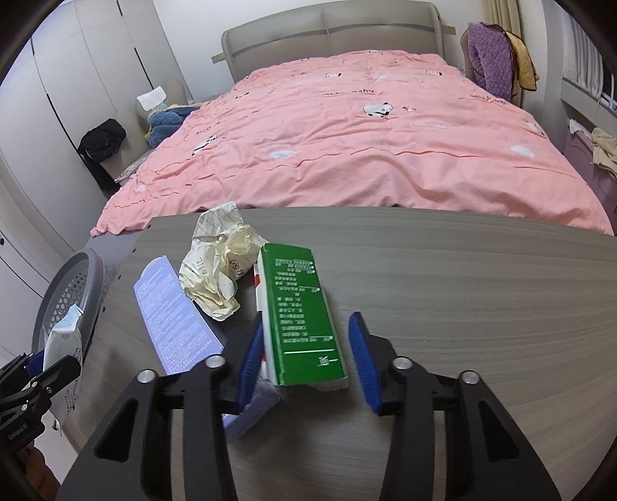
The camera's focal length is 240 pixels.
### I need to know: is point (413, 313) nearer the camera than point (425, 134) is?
yep

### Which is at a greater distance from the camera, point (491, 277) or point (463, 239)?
point (463, 239)

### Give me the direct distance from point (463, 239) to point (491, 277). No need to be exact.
39 mm

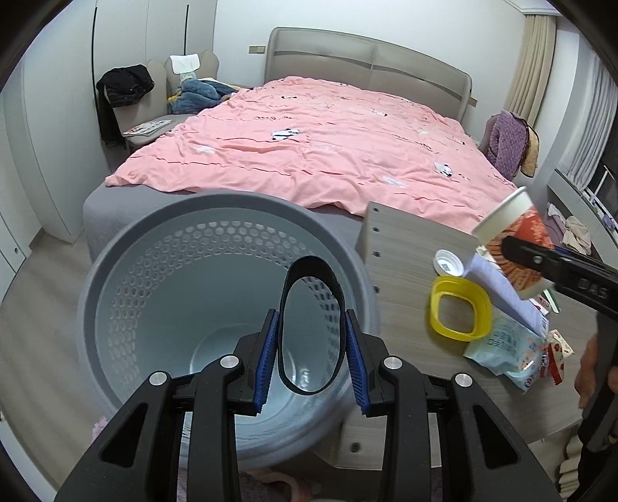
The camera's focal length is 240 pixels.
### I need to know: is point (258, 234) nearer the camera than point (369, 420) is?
nope

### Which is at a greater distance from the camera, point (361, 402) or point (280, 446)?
point (280, 446)

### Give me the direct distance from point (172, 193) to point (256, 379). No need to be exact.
577 mm

